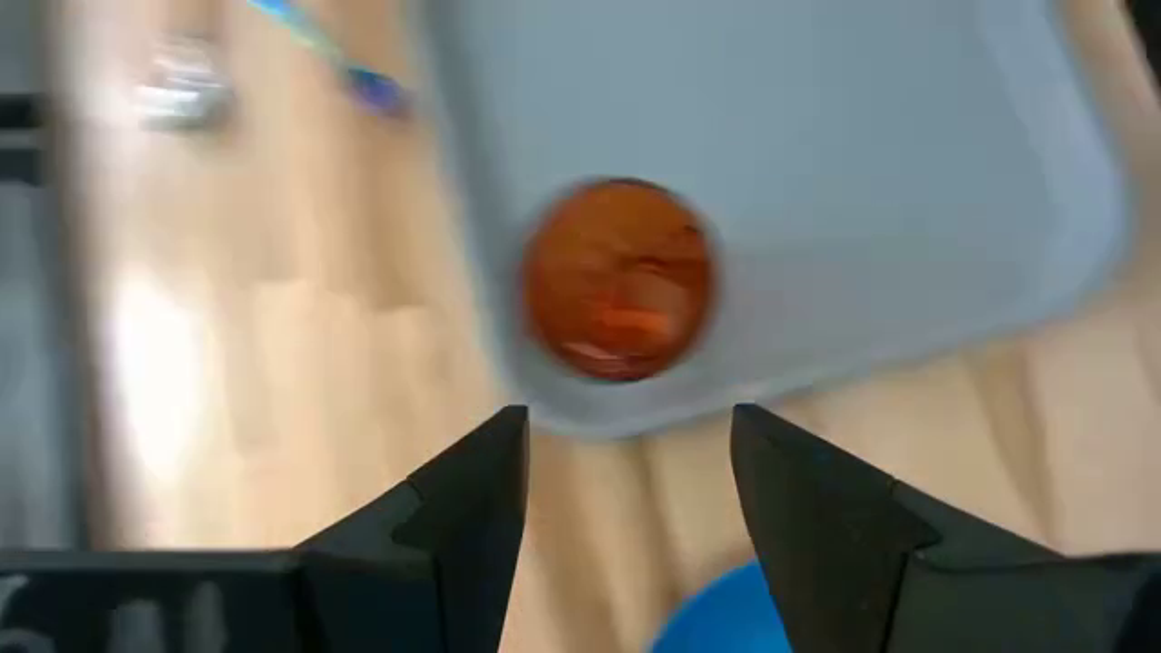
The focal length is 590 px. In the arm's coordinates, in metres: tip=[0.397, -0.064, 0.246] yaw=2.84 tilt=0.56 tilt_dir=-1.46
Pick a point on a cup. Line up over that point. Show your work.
Cup: pixel (617, 274)
Where the gripper would land: (707, 427)
Gap right in the image ≈ -0.032 m
Gap up in the image ≈ 0.069 m
Image right, in the arm's axes = (cos(yaw), sin(yaw)) = (cos(2.84), sin(2.84)) = (-0.955, 0.297)
Image up, in the arm's axes = (-sin(yaw), cos(yaw)) = (-0.297, -0.955)
Move = gap right × image right + gap up × image up = -0.032 × (-0.955, 0.297) + 0.069 × (-0.297, -0.955) = (0.010, -0.075) m
New position = tip + move = (0.397, -0.064) + (0.010, -0.075) = (0.407, -0.139) m
Length of the move = √(0.010² + (-0.075)²) = 0.076 m
Lined up before the move (within 0.02 m)? 0.076 ≥ 0.02, so no
